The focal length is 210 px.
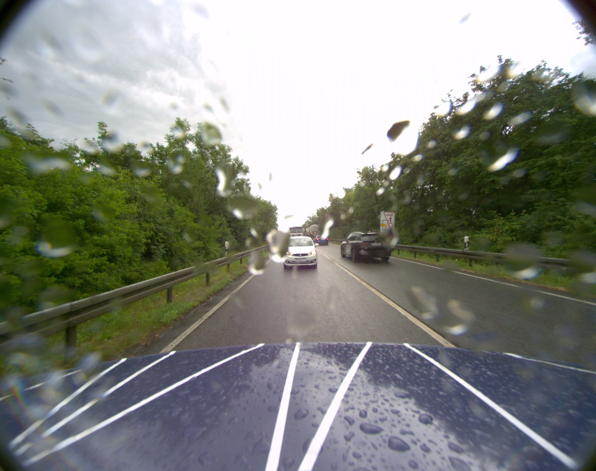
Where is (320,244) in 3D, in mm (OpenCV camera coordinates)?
(3178, 942, 30760)

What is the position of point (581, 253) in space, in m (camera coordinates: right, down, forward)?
(8.84, 0.49, 6.55)

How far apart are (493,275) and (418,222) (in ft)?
31.4

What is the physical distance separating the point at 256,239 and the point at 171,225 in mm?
20293

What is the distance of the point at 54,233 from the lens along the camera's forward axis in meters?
4.52

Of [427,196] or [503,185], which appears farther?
[427,196]

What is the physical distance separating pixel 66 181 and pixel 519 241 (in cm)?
1616

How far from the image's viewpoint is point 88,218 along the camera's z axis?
203 inches

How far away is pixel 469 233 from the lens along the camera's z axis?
11.8 metres

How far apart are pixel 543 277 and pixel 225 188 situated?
21360 millimetres

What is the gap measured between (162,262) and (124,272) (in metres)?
2.62

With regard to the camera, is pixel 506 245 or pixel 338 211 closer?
pixel 506 245

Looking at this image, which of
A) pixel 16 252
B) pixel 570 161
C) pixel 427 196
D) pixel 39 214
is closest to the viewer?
pixel 16 252

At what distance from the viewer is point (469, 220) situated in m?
12.0

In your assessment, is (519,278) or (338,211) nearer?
(519,278)

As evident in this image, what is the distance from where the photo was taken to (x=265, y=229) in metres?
38.0

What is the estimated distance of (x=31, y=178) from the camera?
4.37m

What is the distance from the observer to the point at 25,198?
415 cm

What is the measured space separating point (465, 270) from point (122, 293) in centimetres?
1163

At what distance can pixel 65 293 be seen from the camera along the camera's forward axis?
13.0ft

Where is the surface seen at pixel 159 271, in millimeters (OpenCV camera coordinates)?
(-4277, 1035, 6389)

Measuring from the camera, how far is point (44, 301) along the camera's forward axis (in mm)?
3529

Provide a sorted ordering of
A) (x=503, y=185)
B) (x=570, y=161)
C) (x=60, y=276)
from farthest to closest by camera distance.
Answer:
(x=503, y=185) → (x=570, y=161) → (x=60, y=276)
